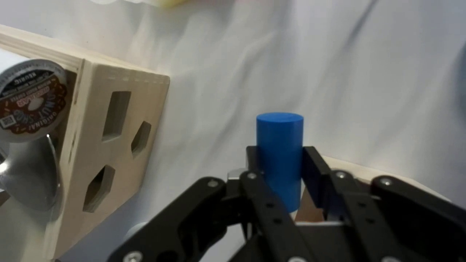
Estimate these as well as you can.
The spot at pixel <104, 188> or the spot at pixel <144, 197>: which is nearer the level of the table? The spot at pixel <144, 197>
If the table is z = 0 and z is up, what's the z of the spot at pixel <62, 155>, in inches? 5.8 inches
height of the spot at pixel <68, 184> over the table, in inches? 5.7 inches
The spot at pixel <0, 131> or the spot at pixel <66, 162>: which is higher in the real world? The spot at pixel <0, 131>
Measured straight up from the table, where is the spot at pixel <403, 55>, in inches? 0.0 inches
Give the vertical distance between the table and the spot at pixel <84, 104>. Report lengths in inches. 5.8 inches
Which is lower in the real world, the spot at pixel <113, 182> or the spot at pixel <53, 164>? The spot at pixel <113, 182>
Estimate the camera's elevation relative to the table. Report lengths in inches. 11.9 inches
